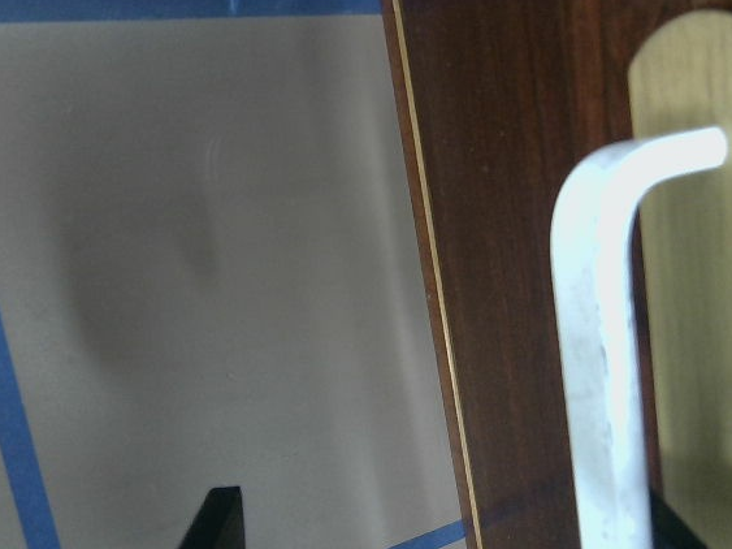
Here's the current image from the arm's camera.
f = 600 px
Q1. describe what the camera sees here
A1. A close-up of a dark brown wood-look door or panel with a shiny metal-looking pull handle over a tan backing plate, next to a plain grey surface marked with blue strips.

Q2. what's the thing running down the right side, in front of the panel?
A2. It's a bar-shaped pull handle with a curved top end.

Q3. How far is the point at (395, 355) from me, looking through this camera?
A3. 26.4 cm.

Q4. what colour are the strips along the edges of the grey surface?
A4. blue

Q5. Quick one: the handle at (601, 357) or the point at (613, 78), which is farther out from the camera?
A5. The point at (613, 78).

